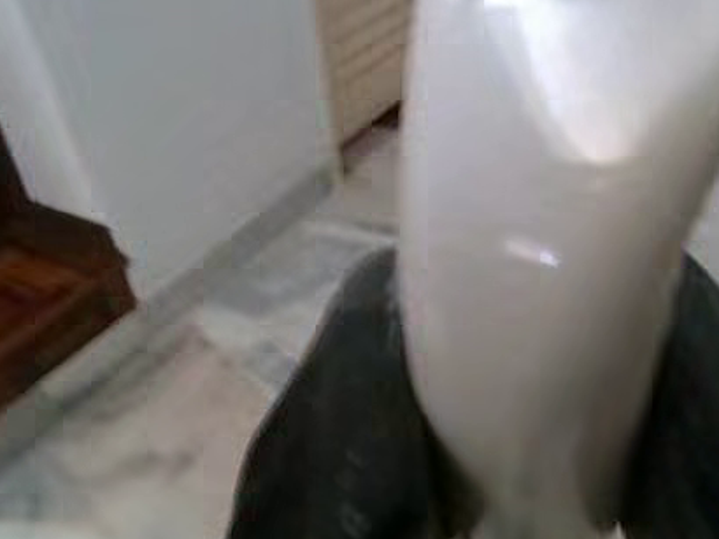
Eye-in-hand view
Pixel (6, 20) is less than 0.51 meters from camera, true? Answer yes or no.
No.

Taking depth into account, what's the distance between pixel (6, 20) and pixel (467, 520)? Tell me briefly.
Approximately 1.146 meters.

Depth of pixel (262, 443) from the viewer? Tell me briefly.
Somewhere near 0.061 meters.

what depth is pixel (41, 16) at
Tell me briefly.
I'd say 1.039 meters.

